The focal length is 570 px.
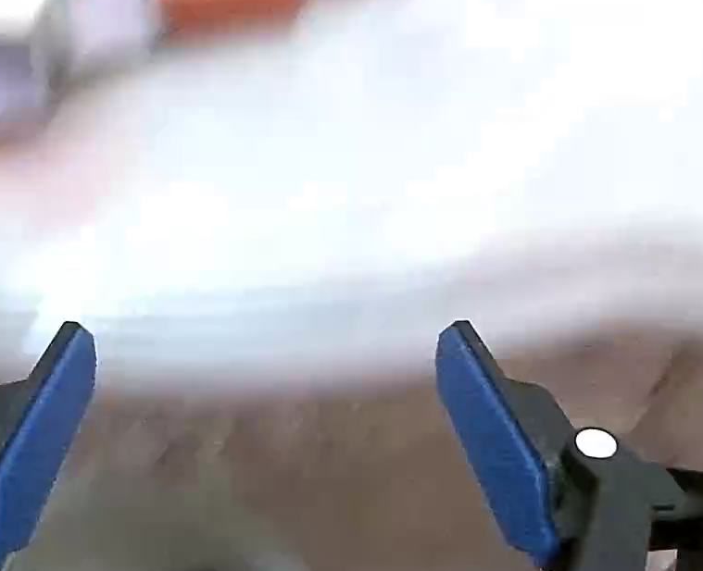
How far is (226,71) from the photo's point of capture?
0.748 ft

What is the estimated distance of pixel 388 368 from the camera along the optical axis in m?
0.152

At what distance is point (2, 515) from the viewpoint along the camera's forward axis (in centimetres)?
6.5

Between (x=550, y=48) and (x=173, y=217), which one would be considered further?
(x=550, y=48)

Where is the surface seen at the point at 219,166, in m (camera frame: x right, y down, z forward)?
(-0.045, -0.041, 0.188)

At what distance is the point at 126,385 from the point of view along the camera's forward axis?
149 mm

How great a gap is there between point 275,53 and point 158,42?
6.4 centimetres

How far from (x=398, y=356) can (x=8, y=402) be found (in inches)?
3.86

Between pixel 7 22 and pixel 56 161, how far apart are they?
2.33 inches

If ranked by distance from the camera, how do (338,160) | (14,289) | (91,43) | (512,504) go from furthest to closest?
(91,43), (338,160), (14,289), (512,504)

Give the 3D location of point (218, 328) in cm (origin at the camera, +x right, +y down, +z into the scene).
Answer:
(-3.5, 1.2, 15.0)

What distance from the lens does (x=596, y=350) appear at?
6.42 inches

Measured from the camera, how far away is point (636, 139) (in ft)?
0.614

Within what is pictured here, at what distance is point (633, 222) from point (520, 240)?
0.040m

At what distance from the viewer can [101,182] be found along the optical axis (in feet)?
0.608

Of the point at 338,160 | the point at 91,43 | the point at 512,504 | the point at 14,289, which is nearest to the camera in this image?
the point at 512,504

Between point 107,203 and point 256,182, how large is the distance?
51 millimetres

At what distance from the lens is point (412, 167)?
0.183 metres

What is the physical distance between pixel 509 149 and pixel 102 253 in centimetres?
13.9

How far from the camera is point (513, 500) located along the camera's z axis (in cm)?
8.5

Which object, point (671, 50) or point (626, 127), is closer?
point (626, 127)

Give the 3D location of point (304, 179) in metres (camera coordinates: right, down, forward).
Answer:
(-0.015, -0.034, 0.181)

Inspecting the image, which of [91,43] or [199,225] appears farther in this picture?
[91,43]
